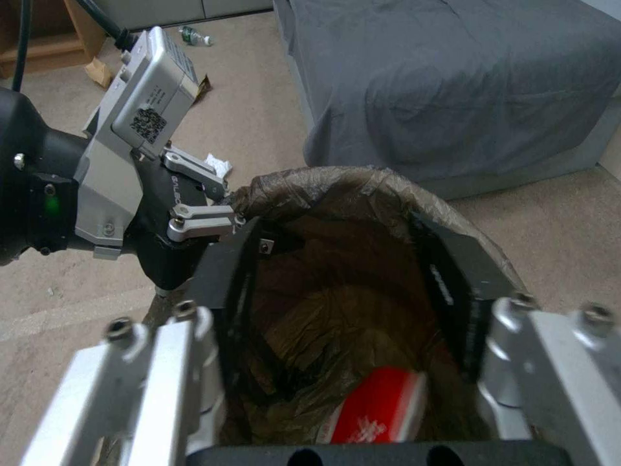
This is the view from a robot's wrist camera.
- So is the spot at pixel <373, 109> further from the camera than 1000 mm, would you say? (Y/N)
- N.
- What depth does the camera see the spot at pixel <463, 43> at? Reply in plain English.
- The camera sees the spot at pixel <463, 43> at a depth of 627 mm.
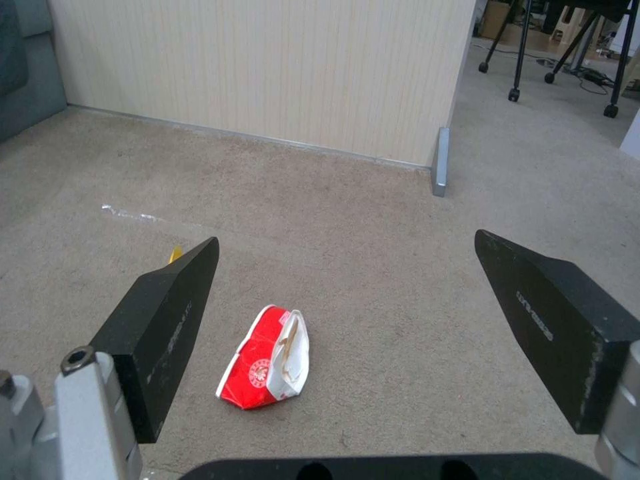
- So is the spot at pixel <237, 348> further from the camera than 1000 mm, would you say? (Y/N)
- N.
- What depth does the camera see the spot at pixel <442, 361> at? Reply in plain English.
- The camera sees the spot at pixel <442, 361> at a depth of 560 mm.
